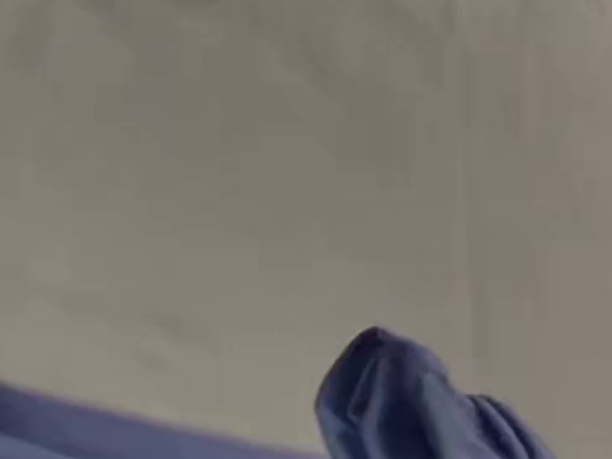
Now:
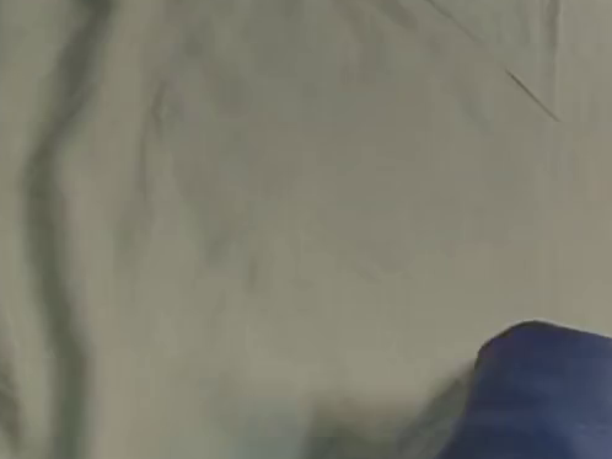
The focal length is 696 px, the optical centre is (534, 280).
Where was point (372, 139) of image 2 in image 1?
[150, 168]
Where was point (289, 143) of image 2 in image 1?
[21, 225]
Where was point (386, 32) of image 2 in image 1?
[174, 22]
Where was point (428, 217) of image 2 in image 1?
[245, 240]
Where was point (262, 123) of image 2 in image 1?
out of view
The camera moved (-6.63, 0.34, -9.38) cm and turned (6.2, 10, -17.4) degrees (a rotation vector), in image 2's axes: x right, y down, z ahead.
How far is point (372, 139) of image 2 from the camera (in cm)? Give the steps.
Match in image 1: (150, 168)
Lens distortion: too large to triangulate
Estimated depth ≈ 25.7 cm
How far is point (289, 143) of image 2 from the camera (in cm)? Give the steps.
Match in image 1: (21, 225)
Lens distortion: too large to triangulate
Estimated depth ≈ 22.0 cm
